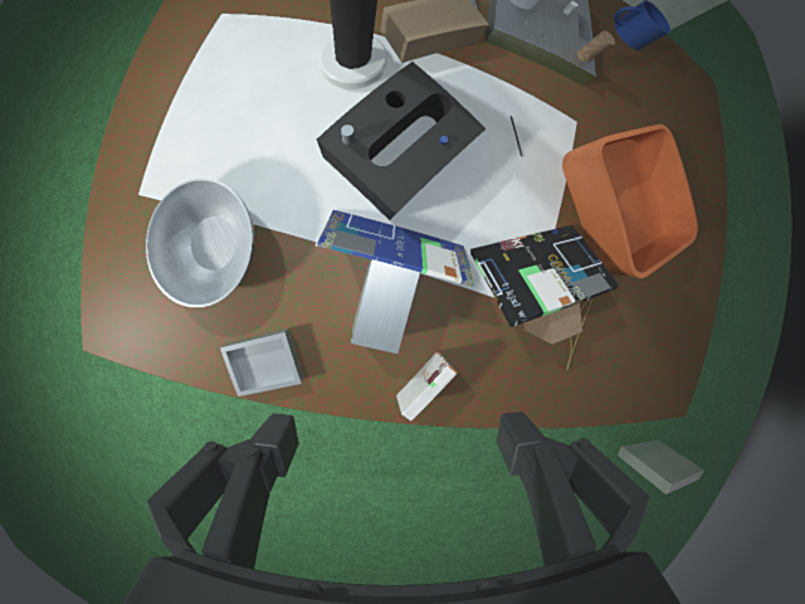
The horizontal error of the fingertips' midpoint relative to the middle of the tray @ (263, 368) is 0.16 m.
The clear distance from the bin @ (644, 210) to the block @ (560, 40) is 0.10 m.
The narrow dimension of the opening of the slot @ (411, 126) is 0.03 m.
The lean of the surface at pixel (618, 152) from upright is 90 deg.
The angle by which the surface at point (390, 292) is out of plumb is 90 deg.
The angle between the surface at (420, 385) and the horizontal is 89 deg.
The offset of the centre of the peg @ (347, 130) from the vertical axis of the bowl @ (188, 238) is 0.21 m.
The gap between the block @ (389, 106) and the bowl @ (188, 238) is 0.10 m.
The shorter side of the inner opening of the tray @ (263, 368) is 0.06 m.
